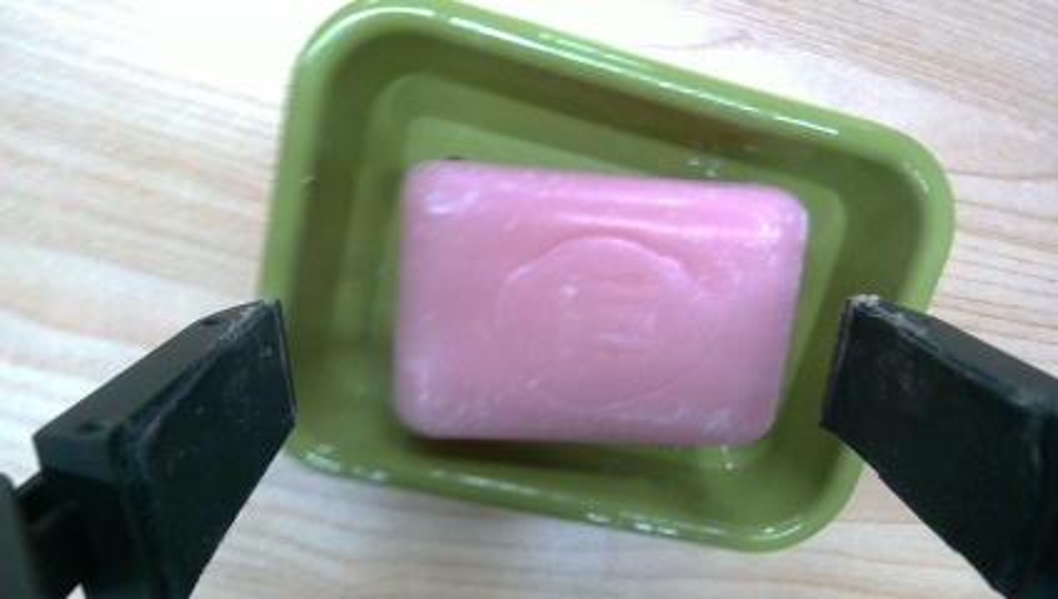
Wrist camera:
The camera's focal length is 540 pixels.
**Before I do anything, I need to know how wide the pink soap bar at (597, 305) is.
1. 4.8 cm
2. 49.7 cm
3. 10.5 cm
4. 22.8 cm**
1.

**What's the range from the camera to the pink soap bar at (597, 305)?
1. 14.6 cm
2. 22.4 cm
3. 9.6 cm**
3.

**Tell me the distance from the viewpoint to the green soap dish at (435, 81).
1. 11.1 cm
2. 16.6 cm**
1.

